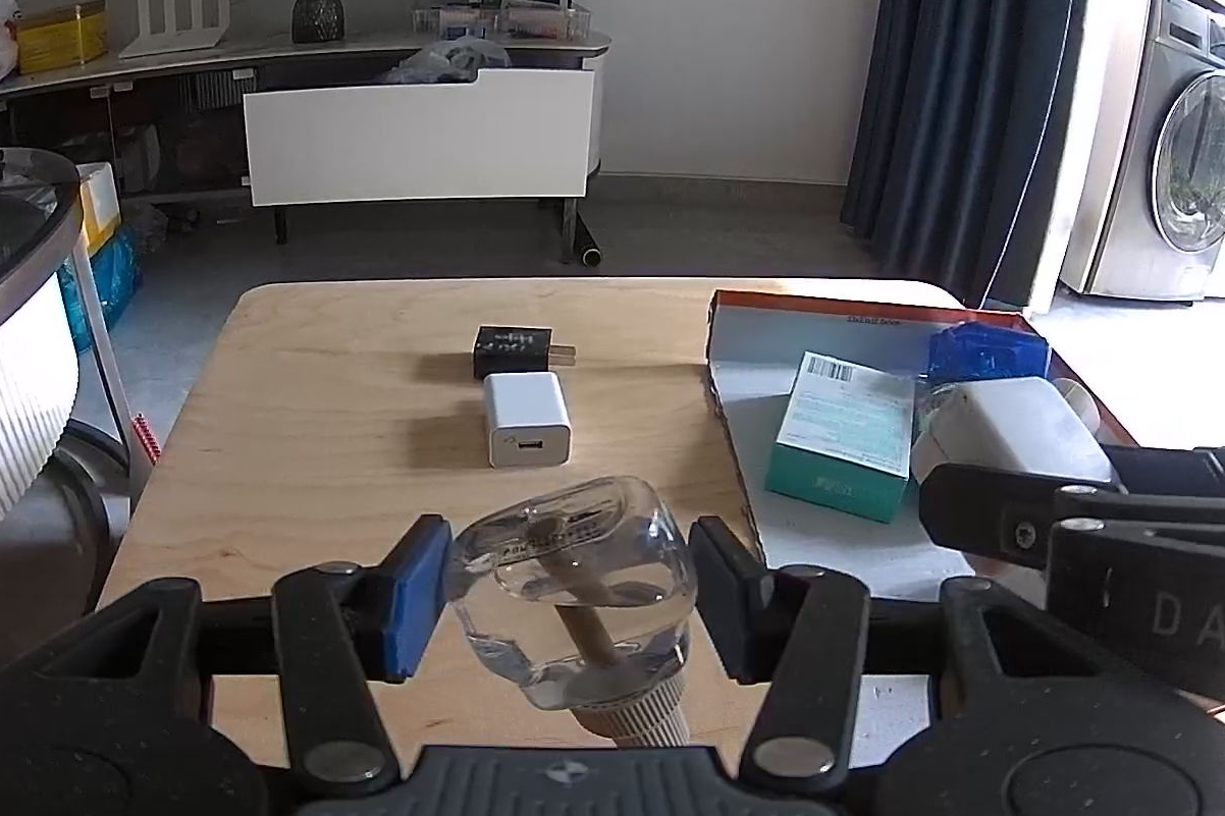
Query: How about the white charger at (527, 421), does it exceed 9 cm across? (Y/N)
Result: N
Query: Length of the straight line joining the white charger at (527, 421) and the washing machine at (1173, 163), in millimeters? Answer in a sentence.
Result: The direct distance between the white charger at (527, 421) and the washing machine at (1173, 163) works out to 1869 mm.
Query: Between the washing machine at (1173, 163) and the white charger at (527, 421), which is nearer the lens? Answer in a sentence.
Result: Of the white charger at (527, 421) and the washing machine at (1173, 163), nearest the camera position is the white charger.
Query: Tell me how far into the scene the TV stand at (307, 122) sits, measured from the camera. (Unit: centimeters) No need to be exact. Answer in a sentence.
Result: The TV stand at (307, 122) lies at roughly 117 cm from the camera.
